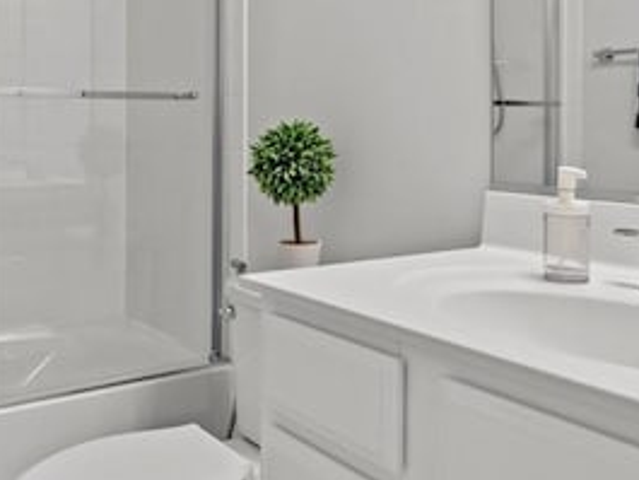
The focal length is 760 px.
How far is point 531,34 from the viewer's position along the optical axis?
140 cm

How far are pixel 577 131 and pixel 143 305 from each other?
126cm

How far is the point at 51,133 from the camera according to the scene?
78.2 inches

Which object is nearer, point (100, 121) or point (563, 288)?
point (563, 288)

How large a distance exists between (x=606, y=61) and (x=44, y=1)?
141 cm

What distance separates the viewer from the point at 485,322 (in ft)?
3.71

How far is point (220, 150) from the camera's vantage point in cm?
209

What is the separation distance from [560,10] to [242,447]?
1.15 metres

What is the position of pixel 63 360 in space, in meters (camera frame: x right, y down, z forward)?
(-0.67, 0.32, 1.95)

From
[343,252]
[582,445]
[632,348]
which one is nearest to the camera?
[582,445]

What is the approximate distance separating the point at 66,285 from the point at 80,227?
0.16 meters

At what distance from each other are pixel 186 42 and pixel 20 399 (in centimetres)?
104

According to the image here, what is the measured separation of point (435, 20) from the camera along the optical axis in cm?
152

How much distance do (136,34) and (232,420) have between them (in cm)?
108

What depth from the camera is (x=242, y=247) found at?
6.68 ft

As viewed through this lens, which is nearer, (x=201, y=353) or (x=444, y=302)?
(x=444, y=302)

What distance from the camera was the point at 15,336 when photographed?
1.92m

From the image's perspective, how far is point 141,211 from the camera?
212cm

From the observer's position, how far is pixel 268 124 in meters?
1.93

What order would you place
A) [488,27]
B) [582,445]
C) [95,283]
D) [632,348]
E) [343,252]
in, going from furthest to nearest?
[95,283] → [343,252] → [488,27] → [632,348] → [582,445]

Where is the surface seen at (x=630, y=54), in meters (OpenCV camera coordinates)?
(0.47, -0.29, 1.25)

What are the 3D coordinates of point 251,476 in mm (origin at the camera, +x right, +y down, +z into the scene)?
(-140, 445, 1518)
